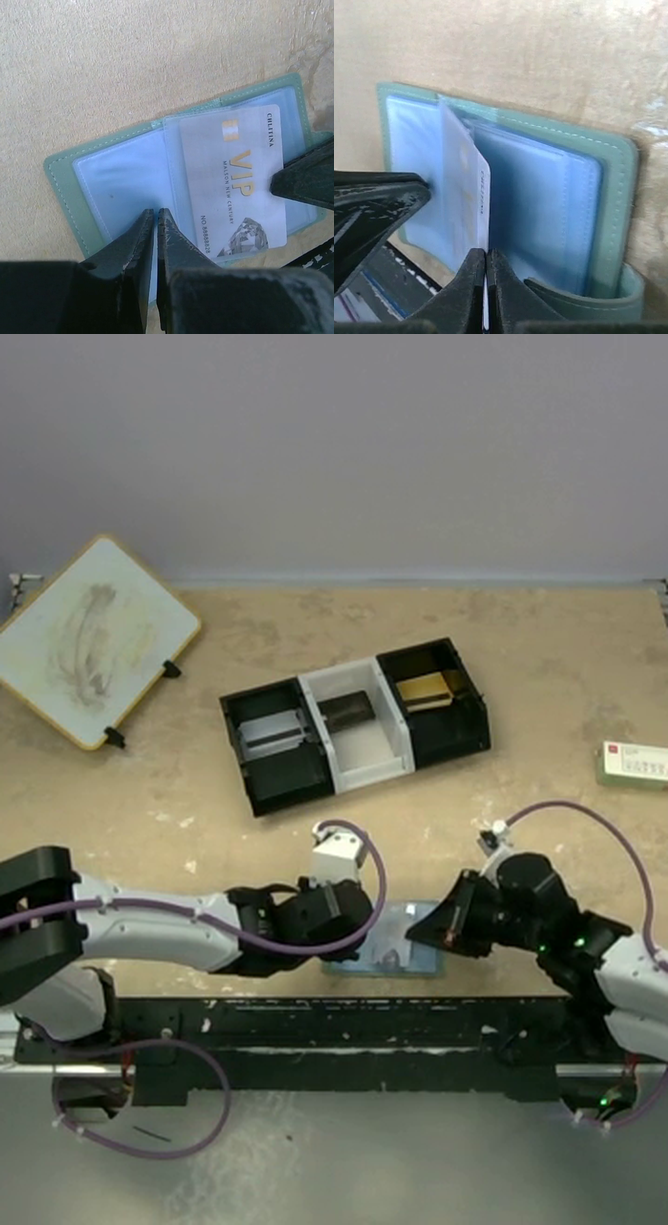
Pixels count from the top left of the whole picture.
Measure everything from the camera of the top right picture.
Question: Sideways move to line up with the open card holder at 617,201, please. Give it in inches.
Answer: right 1.6 in

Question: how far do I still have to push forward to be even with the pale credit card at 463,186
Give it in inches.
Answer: 1.2 in

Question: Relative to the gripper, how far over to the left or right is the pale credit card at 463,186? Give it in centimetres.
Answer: left 1.0 cm

